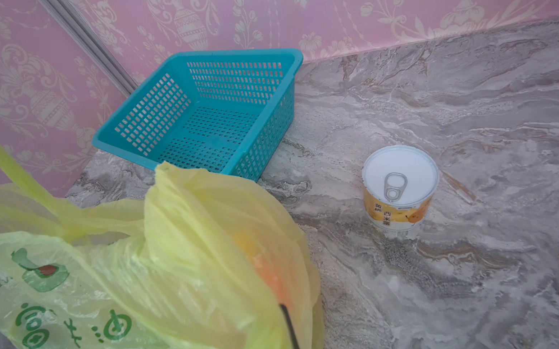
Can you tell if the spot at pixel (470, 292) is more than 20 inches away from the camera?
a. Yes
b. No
b.
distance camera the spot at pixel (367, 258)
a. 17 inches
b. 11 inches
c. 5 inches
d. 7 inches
b.
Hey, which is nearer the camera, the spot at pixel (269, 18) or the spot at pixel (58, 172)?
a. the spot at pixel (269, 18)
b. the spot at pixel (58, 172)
a.
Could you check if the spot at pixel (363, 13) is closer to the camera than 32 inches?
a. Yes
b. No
a.
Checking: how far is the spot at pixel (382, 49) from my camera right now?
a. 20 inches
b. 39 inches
a.
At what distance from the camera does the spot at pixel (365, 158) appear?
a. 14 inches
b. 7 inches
a.
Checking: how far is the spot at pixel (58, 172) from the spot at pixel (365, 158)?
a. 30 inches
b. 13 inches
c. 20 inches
a.
